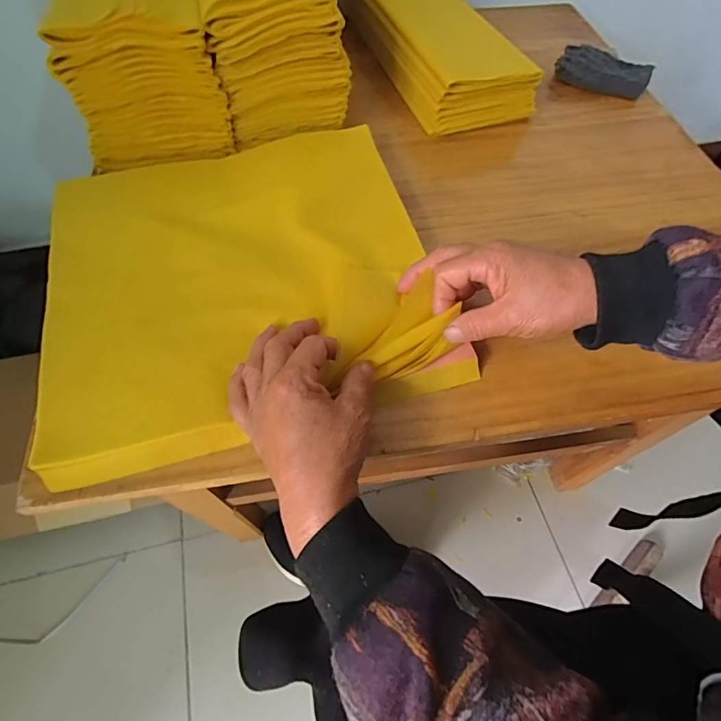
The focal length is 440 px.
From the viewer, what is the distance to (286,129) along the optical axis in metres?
0.463

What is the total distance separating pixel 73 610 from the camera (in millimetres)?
671

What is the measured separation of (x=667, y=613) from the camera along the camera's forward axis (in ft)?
1.057

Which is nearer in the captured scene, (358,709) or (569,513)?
(358,709)

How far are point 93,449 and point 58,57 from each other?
12.87 inches

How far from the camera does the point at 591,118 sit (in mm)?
523

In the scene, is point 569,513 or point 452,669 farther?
point 569,513

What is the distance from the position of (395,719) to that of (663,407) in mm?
286

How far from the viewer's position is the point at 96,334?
330 millimetres

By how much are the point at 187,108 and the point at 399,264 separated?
0.849 ft

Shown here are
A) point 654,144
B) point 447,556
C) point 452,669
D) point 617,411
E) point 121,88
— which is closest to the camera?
point 452,669

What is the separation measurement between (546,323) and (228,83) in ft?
1.205

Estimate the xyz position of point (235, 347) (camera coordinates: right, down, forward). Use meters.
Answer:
(-0.096, -0.010, 0.335)

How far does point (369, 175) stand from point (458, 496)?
1.814 ft

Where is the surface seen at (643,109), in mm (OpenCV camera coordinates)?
(343, -304, 527)

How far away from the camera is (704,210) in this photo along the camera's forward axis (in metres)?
0.440

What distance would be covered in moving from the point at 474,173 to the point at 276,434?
14.45 inches

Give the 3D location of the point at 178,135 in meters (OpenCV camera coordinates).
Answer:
(-0.183, -0.226, 0.437)

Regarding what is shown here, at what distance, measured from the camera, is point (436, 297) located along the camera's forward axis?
1.042 ft

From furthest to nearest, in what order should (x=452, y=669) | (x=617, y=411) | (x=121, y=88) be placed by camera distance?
(x=121, y=88)
(x=617, y=411)
(x=452, y=669)

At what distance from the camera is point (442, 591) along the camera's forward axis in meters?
0.232

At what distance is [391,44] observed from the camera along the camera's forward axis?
20.74 inches

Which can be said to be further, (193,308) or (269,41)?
(269,41)
